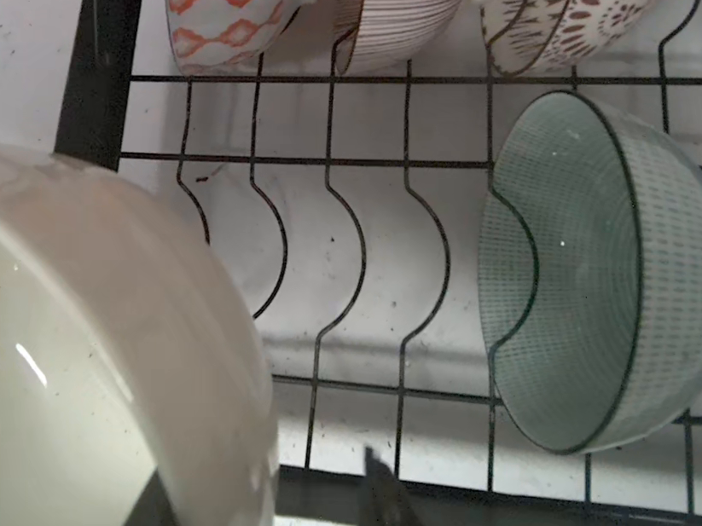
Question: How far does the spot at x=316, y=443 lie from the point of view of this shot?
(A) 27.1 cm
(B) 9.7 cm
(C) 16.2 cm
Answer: A

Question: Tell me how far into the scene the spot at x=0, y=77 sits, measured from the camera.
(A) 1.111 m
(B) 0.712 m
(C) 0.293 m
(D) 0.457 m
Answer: C

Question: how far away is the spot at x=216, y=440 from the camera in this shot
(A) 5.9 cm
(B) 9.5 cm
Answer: B

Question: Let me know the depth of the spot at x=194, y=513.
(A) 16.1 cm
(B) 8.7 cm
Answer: B

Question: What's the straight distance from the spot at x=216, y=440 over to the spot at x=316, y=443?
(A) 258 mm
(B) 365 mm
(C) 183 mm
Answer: C

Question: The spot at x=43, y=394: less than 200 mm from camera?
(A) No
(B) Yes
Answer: B

